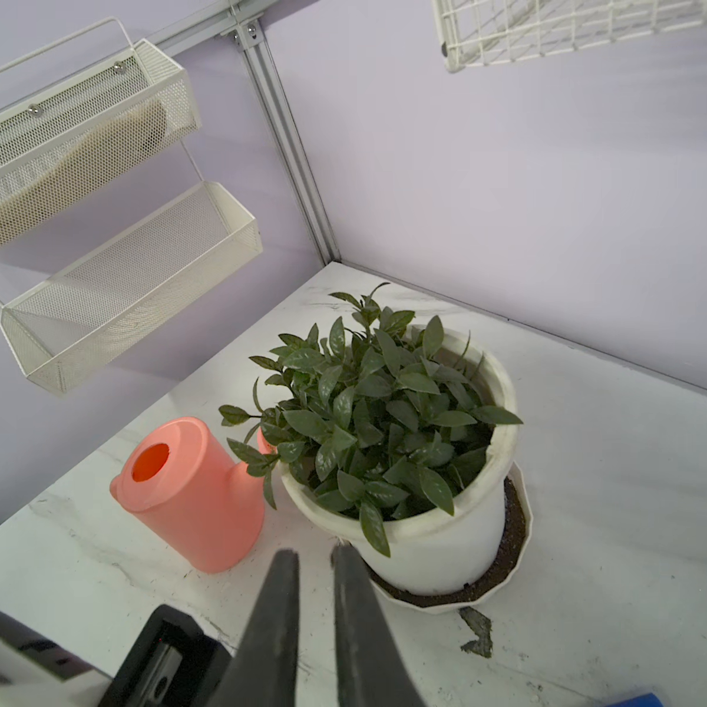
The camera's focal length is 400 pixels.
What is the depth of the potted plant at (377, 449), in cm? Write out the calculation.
Actual span ≈ 15.1 cm
Endpoints: (325, 529), (455, 333)
Span in the image = √((455 − 325)² + (529 − 333)²) = 235 px
Depth = focal length × actual span ÷ span in the image = 400 × 15.1 ÷ 235 = 25.7 cm
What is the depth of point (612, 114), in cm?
30.5
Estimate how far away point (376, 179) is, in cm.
57.4
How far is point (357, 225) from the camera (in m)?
0.679
